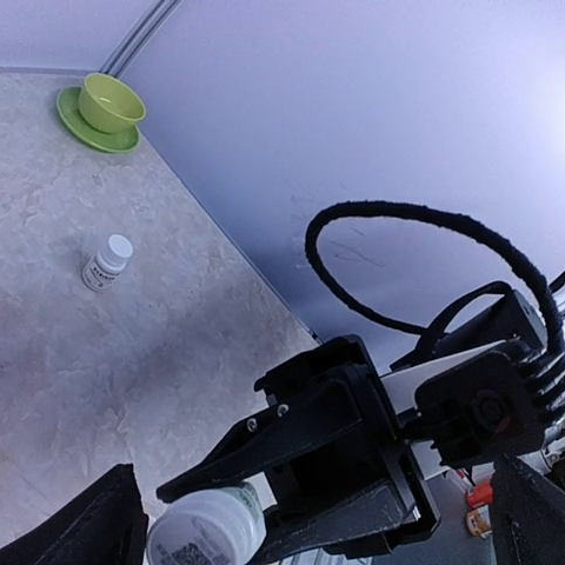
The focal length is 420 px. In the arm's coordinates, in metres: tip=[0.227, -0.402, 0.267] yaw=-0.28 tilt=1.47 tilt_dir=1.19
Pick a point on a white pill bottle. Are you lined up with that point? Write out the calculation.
White pill bottle: pixel (211, 526)
Spot straight below the gripper: (245, 517)
Error right in the image ≈ -0.013 m
Error up in the image ≈ -0.008 m
Image right, in the arm's axes = (cos(yaw), sin(yaw)) = (cos(-0.28), sin(-0.28)) = (0.961, -0.276)
Image up, in the arm's axes = (-sin(yaw), cos(yaw)) = (0.276, 0.961)
Move = error right × image right + error up × image up = -0.013 × (0.961, -0.276) + (-0.008) × (0.276, 0.961) = (-0.015, -0.004) m
Target = tip + move = (0.227, -0.402) + (-0.015, -0.004) = (0.212, -0.406) m
Distance to move = √((-0.015)² + (-0.004)²) = 0.016 m
Lined up (within 0.02 m)? 0.016 < 0.02, so yes
